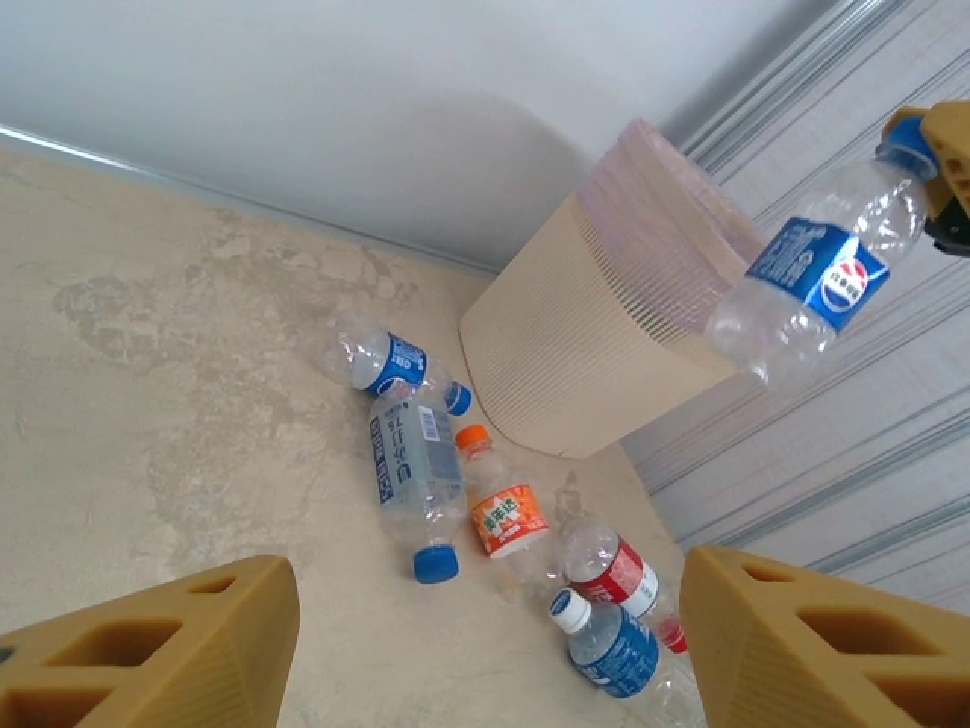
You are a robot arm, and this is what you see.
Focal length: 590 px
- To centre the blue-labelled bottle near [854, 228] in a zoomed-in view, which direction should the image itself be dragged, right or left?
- Left.
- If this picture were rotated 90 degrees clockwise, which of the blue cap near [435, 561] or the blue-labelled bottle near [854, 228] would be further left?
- The blue cap.
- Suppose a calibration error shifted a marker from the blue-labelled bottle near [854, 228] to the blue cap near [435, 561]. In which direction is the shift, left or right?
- Left.
